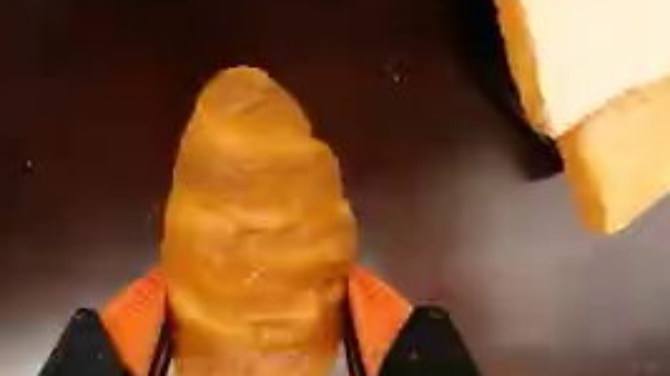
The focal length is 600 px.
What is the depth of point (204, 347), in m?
0.171
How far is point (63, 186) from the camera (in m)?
0.288
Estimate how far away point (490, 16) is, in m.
0.293
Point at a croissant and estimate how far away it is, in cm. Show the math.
Position in the image: (259, 234)
Opposite edges: (161, 247), (344, 280)
Span in the image = sqrt((344 - 161)^2 + (280 - 247)^2) = 186 px
Actual span: about 5.2 cm
Depth = focal length * actual span / span in the image = 600 * 5.2 / 186 = 16.8 cm
